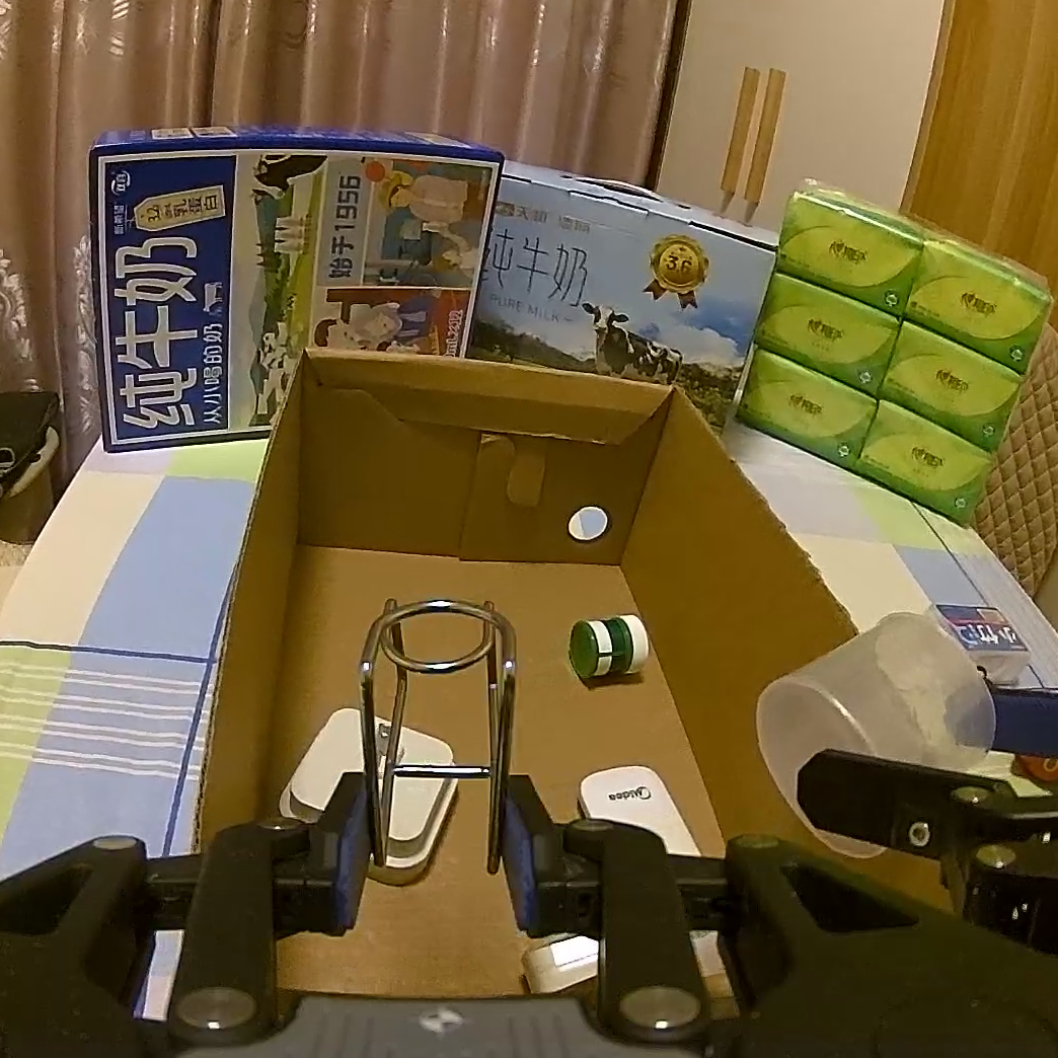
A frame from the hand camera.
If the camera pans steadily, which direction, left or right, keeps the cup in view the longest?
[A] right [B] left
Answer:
A
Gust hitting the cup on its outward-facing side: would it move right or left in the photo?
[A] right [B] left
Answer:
B
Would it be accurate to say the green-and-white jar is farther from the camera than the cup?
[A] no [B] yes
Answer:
B
